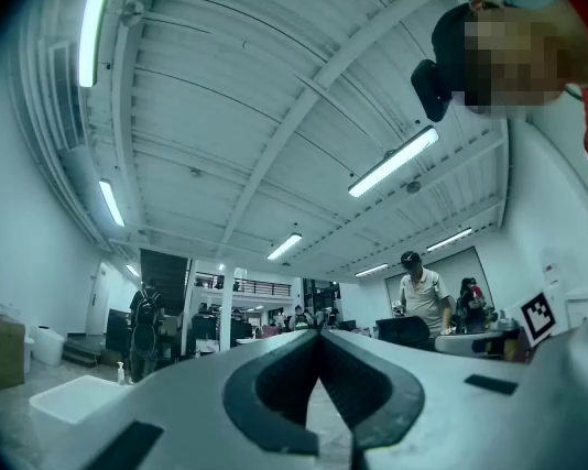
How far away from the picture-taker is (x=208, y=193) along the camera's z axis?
2354 millimetres

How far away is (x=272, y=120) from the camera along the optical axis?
1.503 metres

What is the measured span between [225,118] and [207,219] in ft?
6.257

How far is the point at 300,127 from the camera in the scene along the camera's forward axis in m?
1.561

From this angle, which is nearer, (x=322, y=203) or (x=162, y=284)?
(x=322, y=203)

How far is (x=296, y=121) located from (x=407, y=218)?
275.4 cm

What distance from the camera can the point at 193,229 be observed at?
3166 mm

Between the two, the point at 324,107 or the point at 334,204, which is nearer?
the point at 324,107

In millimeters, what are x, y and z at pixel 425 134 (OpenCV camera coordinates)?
(1184, -964, 1140)

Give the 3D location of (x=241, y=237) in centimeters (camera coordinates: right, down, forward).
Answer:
(-111.2, 4.0, 349.2)

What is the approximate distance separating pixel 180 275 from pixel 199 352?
2.361 m

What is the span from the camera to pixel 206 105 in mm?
1311

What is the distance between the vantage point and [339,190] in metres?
2.336

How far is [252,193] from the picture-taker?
2.129 m

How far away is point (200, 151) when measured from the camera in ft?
5.761

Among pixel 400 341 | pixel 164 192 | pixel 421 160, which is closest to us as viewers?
pixel 400 341

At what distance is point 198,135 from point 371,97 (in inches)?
70.69

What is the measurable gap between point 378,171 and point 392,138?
0.451m

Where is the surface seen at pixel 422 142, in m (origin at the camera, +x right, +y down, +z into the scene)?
(1.206, -0.927, 1.222)

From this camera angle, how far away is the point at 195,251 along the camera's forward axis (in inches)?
148.76

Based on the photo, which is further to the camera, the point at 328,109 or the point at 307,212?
the point at 307,212

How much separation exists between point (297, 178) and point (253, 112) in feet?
3.190

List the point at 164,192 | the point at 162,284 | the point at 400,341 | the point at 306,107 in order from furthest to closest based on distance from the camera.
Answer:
the point at 162,284
the point at 164,192
the point at 306,107
the point at 400,341
